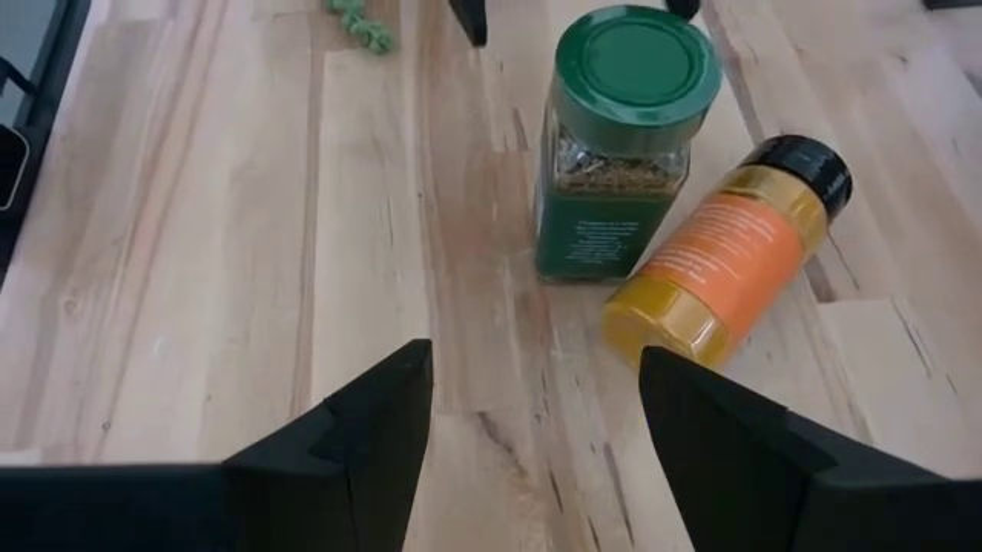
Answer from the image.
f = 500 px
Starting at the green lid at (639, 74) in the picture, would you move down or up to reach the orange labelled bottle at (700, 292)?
down
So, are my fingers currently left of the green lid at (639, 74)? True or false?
True
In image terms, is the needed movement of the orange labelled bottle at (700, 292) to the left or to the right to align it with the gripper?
left
